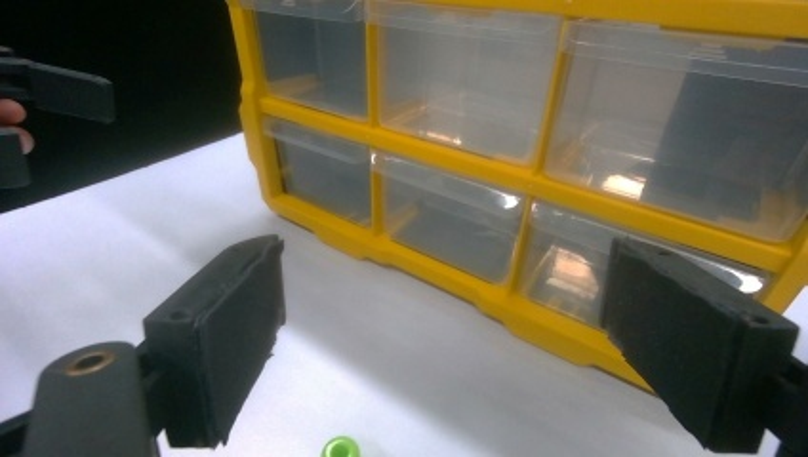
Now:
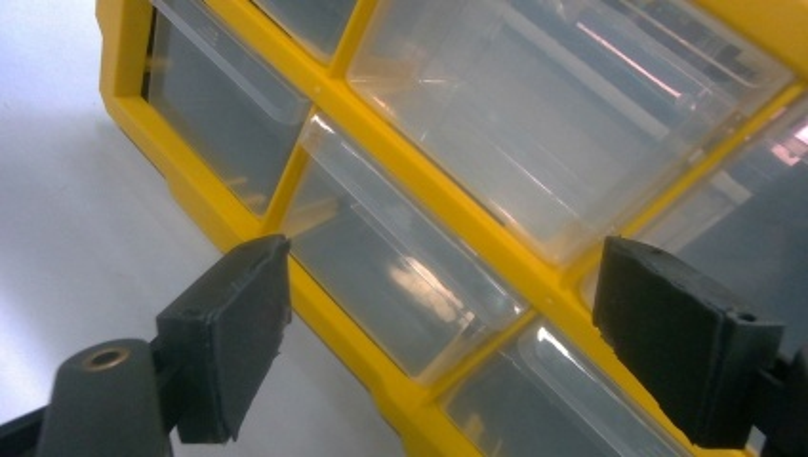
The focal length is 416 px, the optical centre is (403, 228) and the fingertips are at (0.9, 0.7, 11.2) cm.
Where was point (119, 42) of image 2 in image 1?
[264, 166]
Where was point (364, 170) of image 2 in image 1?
[408, 167]
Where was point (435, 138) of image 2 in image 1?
[439, 131]
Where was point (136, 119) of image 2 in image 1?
[287, 205]
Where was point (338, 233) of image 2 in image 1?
[424, 221]
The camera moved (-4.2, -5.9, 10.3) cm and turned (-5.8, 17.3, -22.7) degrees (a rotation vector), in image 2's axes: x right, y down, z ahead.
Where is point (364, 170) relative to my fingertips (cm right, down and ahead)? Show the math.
In image 1: (408, 167)
Lens distortion: small
Corrected for the turn = (408, 167) rotated by (5.8, -17.3, 22.7) degrees = (315, 103)
Parallax in y = 103 − 170 = -67 px
Pixels from centre = 103 − 228 = -125 px
Depth = (focal length × move down − pixels from centre × move ahead) / parallax = (416 × (-5.9) − (-125) × 10.3) / (-67) = (-2454.4 − (-1287.5)) / (-67) = -1166.9 / (-67) = 17.4 cm
Right of the camera = (x − centre x) × depth / focal length = (364 − 403) × 17.4 / 416 = -1.6 cm
Down from the camera = (y − centre y) × depth / focal length = (170 − 228) × 17.4 / 416 = -2.4 cm
Offset = (right, down, depth) − fingertips = (-1.6, -2.4, 17.4) − (0.9, 0.7, 11.2) = (-2.5, -3.1, 6.2) cm
If I closed now, would that point be between the fingertips? no
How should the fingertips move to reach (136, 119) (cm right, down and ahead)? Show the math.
In image 1: (287, 205)
Lens distortion: small
Corrected for the turn = (287, 205) rotated by (5.8, -17.3, 22.7) degrees = (165, 79)
Parallax in y = 79 − 119 = -40 px
Pixels from centre = 79 − 228 = -149 px
Depth = (focal length × move down − pixels from centre × move ahead) / parallax = (416 × (-5.9) − (-149) × 10.3) / (-40) = (-2454.4 − (-1534.7)) / (-40) = -919.7 / (-40) = 23.0 cm
Right of the camera ≈ -14.9 cm
Down from the camera ≈ -6.1 cm
Offset = (right, down, depth) − fingertips = (-14.9, -6.1, 23.0) − (0.9, 0.7, 11.2) = (-15.8, -6.8, 11.8) cm
If I closed now, would that point be between the fingertips? no
